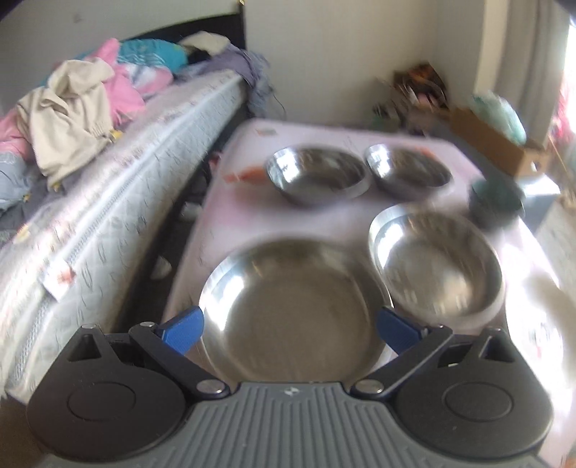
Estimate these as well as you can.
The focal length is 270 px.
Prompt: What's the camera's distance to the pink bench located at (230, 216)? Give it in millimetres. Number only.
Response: 404

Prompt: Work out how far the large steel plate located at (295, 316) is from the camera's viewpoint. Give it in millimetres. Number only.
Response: 286

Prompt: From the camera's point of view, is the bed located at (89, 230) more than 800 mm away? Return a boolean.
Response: False

